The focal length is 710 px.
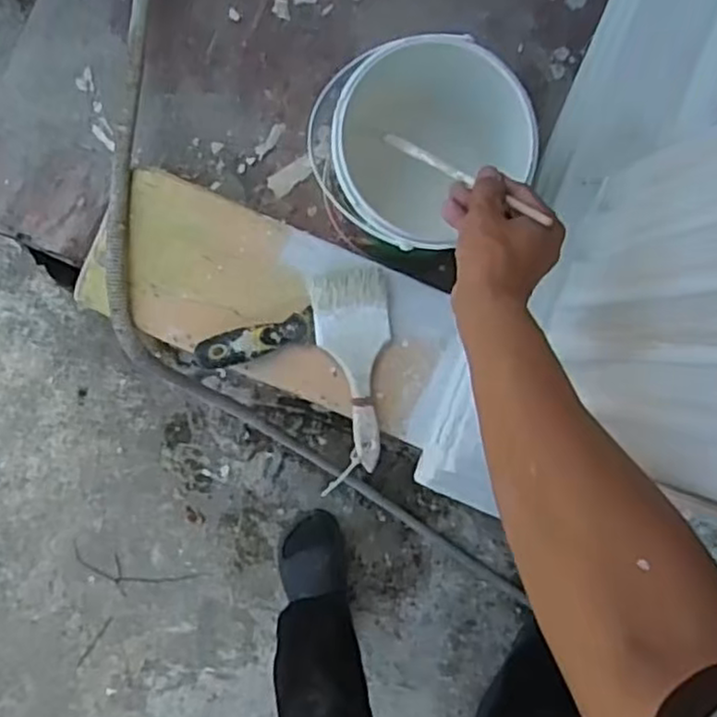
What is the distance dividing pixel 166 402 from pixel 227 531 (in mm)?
236

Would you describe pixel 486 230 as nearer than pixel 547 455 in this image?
No

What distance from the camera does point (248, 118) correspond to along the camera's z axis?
0.789 metres

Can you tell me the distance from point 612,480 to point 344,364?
36.5 cm

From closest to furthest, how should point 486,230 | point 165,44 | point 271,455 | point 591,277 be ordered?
point 486,230 → point 591,277 → point 165,44 → point 271,455

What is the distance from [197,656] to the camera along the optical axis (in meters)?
1.182

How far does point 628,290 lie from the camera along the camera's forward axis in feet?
1.890

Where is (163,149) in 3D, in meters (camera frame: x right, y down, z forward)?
(-0.214, -0.229, 0.780)

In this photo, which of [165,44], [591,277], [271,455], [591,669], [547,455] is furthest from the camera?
[271,455]

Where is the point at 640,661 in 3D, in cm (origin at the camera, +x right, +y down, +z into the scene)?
(12.5, 13.4, 31.5)

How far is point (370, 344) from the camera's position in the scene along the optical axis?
2.302 ft

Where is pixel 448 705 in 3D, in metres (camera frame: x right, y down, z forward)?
(0.158, 0.608, 1.249)

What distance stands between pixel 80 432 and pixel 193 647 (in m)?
0.400

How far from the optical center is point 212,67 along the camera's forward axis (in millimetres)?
787

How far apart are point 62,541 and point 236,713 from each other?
0.406 meters

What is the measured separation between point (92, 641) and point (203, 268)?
768 mm

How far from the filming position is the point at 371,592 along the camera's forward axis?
122.0cm

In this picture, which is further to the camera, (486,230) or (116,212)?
(116,212)

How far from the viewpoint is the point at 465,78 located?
780mm

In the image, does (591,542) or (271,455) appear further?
(271,455)

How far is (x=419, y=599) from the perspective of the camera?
1.232m

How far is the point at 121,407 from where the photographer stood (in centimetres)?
114.7

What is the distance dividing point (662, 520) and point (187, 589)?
0.974 metres
